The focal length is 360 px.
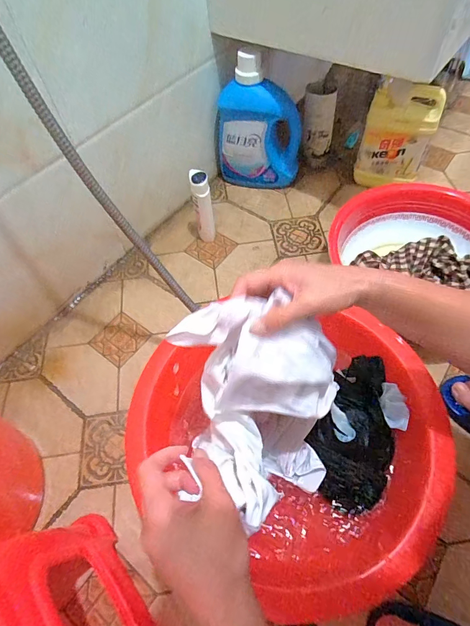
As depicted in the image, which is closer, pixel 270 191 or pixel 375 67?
pixel 375 67

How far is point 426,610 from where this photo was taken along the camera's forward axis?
1.544ft

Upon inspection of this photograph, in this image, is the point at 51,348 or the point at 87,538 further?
the point at 51,348

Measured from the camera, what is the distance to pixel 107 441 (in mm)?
622

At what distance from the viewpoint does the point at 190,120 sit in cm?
78.7

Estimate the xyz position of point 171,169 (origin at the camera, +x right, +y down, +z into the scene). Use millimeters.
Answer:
(-147, -334, 819)

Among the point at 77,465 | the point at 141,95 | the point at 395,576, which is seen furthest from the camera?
the point at 141,95

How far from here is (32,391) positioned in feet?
2.230

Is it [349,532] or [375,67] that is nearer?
[349,532]

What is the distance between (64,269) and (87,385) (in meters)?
0.247

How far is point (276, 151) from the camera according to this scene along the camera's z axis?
840 millimetres

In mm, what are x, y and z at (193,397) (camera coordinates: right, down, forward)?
(-68, 138, 580)

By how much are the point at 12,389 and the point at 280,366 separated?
1.913 ft

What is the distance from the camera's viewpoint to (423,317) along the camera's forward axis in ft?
1.151

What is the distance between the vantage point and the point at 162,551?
0.830 feet

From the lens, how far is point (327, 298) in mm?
342

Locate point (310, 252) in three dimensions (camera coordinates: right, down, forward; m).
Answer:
(0.177, -0.141, 0.827)

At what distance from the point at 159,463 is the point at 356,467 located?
1.048ft

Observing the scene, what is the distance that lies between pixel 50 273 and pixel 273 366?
1.841 feet

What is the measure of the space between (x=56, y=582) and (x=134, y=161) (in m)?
0.747

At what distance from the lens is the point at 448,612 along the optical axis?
46.8cm

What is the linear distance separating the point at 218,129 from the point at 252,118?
0.294ft

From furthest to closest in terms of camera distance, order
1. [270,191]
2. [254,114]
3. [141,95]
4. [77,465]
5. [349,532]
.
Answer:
[270,191] → [254,114] → [141,95] → [77,465] → [349,532]
